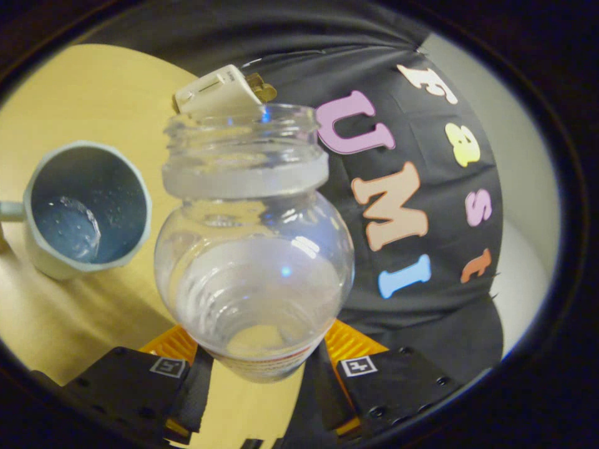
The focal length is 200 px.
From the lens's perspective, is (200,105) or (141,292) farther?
(200,105)

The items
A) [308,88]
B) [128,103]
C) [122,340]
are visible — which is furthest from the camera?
[308,88]

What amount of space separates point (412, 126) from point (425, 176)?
0.887 ft

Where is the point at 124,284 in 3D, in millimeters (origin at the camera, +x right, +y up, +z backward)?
(-170, -68, -139)

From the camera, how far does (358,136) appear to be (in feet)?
2.484

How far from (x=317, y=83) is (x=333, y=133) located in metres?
0.309

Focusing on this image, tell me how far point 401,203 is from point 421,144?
1.137ft

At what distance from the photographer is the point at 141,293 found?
0.155 metres

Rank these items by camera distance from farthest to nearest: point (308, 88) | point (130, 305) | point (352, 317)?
point (352, 317) > point (308, 88) > point (130, 305)

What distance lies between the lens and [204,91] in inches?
11.19

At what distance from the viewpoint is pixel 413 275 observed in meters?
0.852

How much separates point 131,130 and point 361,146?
0.787m

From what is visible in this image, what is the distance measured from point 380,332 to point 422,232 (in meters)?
0.625

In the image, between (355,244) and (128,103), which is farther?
(355,244)

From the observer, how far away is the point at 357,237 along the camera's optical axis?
0.835m

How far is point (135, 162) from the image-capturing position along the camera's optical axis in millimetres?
195

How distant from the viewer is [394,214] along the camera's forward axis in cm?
81.1

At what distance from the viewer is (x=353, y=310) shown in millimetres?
888

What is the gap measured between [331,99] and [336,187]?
1.502 feet

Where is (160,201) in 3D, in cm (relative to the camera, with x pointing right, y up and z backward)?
(-18.5, 3.9, -22.8)

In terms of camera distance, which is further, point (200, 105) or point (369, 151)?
point (369, 151)

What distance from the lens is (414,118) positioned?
28.50 inches

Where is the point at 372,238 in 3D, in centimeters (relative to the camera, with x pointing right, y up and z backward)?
(31.2, -6.5, -83.4)
